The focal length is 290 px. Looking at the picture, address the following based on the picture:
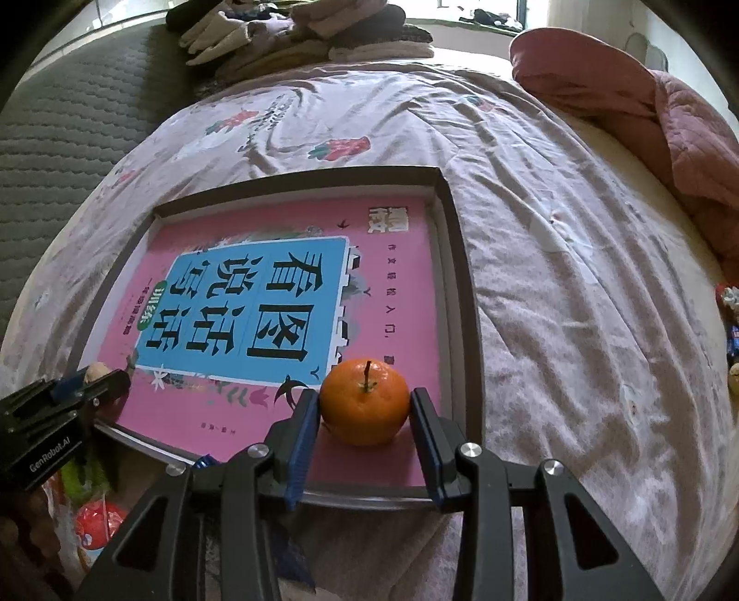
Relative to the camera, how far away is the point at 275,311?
0.173 m

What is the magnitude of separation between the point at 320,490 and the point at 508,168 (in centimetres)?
31.5

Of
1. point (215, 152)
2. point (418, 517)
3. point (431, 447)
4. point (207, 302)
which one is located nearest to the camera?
point (431, 447)

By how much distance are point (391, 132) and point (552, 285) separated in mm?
261

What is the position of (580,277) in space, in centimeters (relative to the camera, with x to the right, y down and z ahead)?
(14.9, -3.3, 15.5)

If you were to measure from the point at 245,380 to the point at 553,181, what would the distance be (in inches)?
13.12

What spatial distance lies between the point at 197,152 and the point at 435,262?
1.400ft

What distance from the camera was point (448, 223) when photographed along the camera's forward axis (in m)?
0.178

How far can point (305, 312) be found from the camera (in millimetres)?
170

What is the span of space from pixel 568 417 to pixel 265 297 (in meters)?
0.200

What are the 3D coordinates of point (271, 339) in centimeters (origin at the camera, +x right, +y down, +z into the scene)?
(-5.6, 0.9, 16.2)

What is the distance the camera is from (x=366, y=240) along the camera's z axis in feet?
0.643

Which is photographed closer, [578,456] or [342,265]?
[578,456]

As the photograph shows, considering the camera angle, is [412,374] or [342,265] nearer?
[412,374]

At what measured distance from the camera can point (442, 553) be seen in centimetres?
9.7

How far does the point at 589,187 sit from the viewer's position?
0.219 m

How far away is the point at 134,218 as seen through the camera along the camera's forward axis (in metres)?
0.269

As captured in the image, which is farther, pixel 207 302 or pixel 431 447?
pixel 207 302

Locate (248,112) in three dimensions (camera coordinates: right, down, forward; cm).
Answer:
(-22.5, -40.2, 39.4)

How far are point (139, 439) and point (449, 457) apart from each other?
18.8 cm

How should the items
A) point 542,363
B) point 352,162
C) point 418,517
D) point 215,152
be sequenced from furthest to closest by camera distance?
point 215,152, point 352,162, point 542,363, point 418,517

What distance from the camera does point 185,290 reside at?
0.194m

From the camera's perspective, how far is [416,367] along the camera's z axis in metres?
0.145
